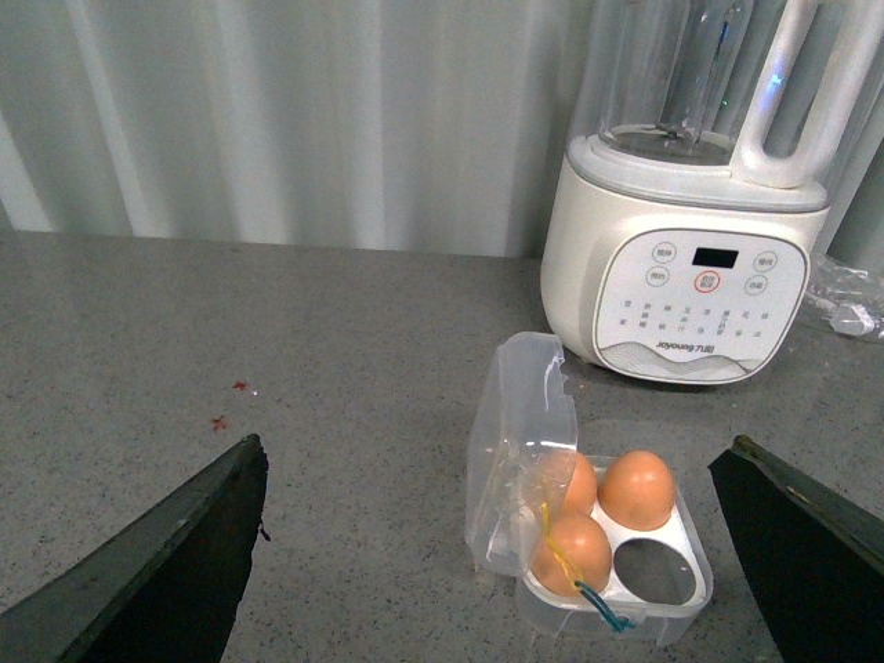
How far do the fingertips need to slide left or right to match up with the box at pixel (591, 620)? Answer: 0.07 m to the right
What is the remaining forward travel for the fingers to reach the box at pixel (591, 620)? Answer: ~0.10 m
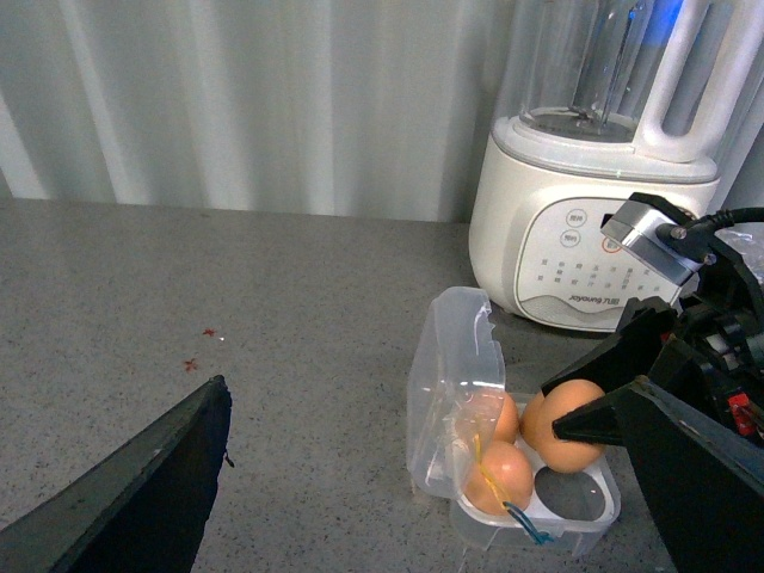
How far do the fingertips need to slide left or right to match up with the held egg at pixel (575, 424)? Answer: 0.10 m to the right
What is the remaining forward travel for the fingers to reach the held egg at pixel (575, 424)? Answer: ~0.12 m
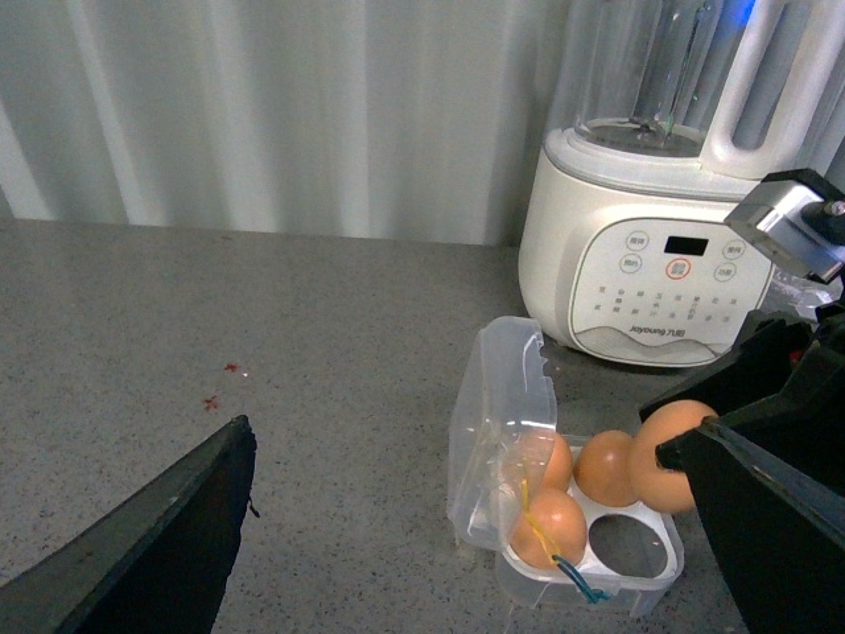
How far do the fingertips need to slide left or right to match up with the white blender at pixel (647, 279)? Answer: 0.17 m to the right
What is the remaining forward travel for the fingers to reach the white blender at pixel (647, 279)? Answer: ~0.30 m
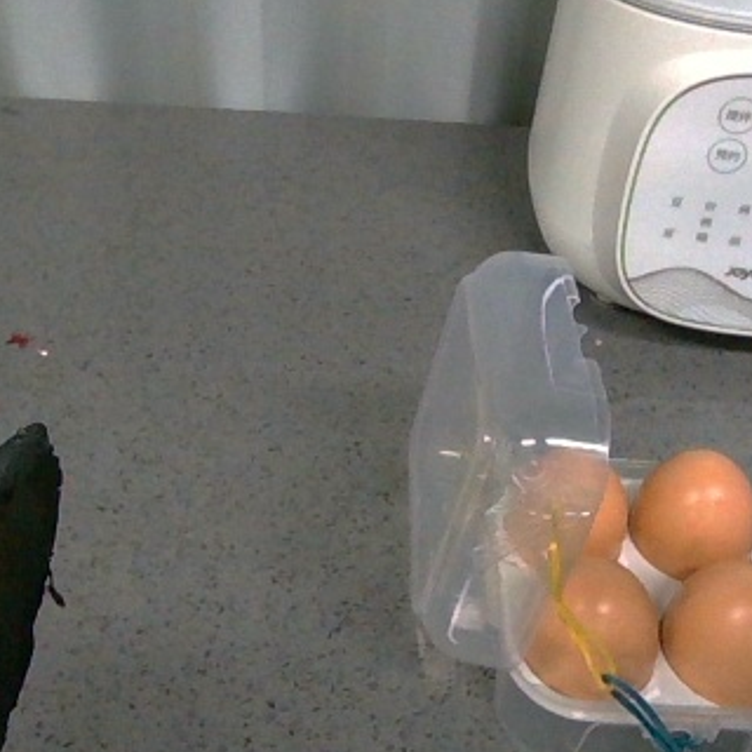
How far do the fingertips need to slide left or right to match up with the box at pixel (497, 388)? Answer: 0.03 m to the right
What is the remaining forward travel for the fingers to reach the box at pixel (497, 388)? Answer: ~0.12 m
